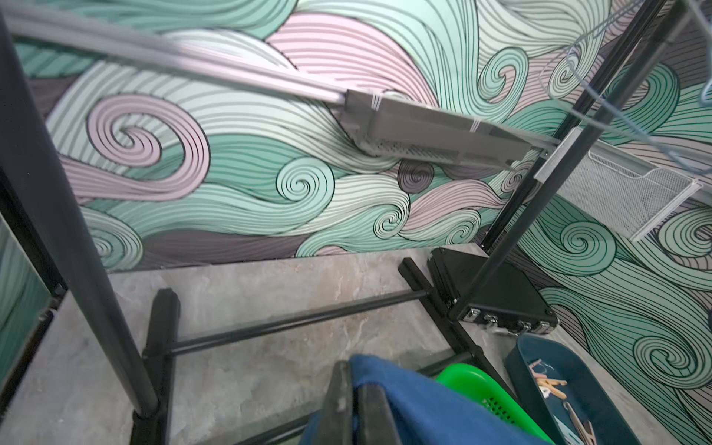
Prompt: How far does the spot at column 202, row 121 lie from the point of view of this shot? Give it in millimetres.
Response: Roughly 427mm.

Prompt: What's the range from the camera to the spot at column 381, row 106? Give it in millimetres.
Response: Roughly 486mm.

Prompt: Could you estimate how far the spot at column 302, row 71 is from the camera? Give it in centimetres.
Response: Roughly 43.1cm.

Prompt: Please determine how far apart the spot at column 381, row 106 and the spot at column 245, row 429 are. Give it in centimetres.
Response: Roughly 54.9cm.

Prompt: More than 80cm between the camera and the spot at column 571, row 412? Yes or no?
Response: No.

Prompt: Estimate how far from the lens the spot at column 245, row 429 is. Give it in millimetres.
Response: Roughly 357mm.

